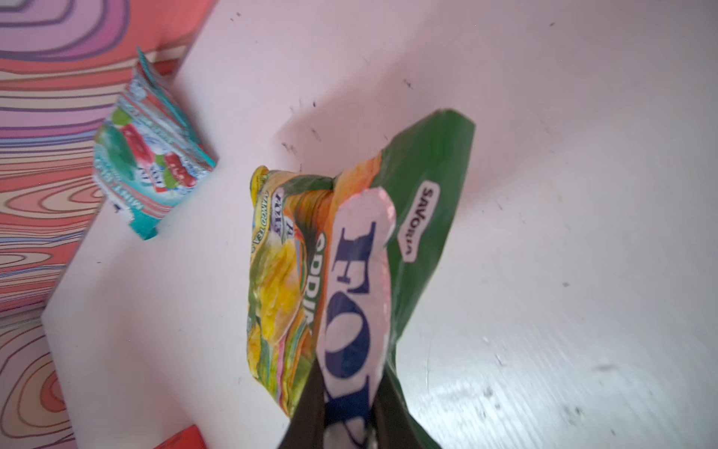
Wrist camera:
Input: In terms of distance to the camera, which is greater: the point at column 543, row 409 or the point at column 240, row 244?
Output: The point at column 240, row 244
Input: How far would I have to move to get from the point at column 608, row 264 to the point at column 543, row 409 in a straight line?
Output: 83 mm
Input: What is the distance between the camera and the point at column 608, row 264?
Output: 122 mm
